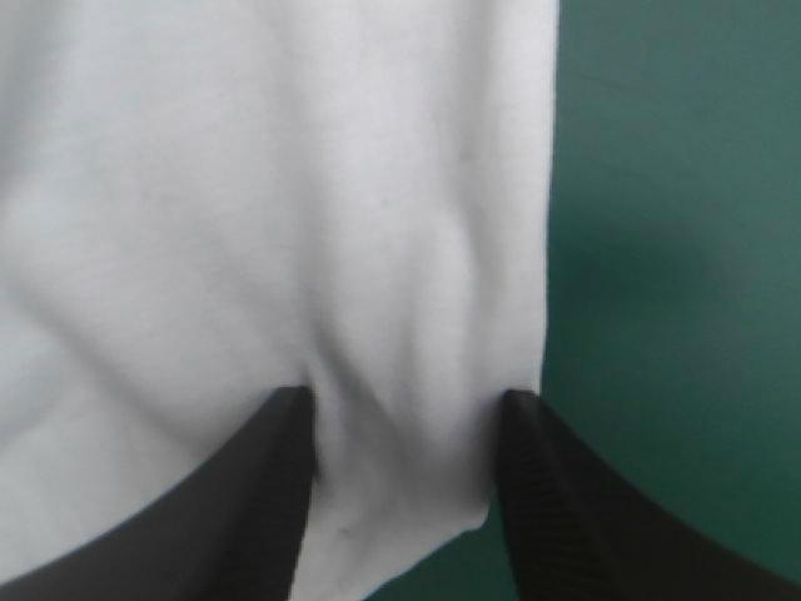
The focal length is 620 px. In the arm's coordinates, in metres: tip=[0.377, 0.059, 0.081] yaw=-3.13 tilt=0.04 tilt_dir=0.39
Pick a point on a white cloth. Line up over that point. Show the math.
White cloth: pixel (259, 197)
Going straight down, the gripper lands at: (406, 432)
Offset right in the image ≈ -0.026 m
Offset up in the image ≈ 0.047 m
Image right, in the arm's axes = (cos(yaw), sin(yaw)) = (cos(-3.13), sin(-3.13)) = (-1.000, -0.012)
Image up, in the arm's axes = (-sin(yaw), cos(yaw)) = (0.012, -1.000)
Move = offset right * image right + offset up * image up = -0.026 * (-1.000, -0.012) + 0.047 * (0.012, -1.000) = (0.027, -0.047) m
New position = tip + move = (0.377, 0.059) + (0.027, -0.047) = (0.404, 0.012) m
Distance to move = sqrt(0.027^2 + (-0.047)^2) = 0.054 m
Lined up before moving (within 0.02 m)? 0.054 >= 0.02, so no
